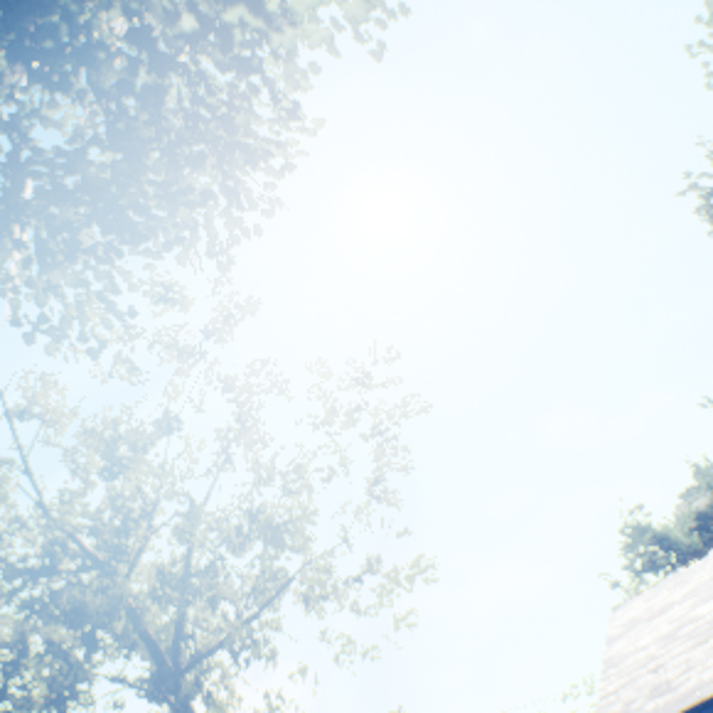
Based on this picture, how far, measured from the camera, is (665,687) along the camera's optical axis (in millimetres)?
6880

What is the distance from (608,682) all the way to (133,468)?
1333 centimetres

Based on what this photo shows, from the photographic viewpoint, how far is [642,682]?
24.3ft

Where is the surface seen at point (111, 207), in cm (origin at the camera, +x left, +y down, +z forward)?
(561, -337, 1717)

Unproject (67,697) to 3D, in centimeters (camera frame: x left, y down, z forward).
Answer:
(777, 898, 2036)

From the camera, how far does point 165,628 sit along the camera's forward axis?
2047cm

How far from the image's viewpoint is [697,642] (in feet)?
25.0

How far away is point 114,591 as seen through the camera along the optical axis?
18.2 metres

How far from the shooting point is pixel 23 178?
1712 centimetres

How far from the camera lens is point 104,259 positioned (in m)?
17.8

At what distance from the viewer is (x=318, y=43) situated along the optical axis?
19.0 metres

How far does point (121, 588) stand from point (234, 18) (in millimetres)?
12873

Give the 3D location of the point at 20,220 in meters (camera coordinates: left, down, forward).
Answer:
(7.58, -3.06, 16.81)

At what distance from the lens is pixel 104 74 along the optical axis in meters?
20.0

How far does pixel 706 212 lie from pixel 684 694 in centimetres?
2506
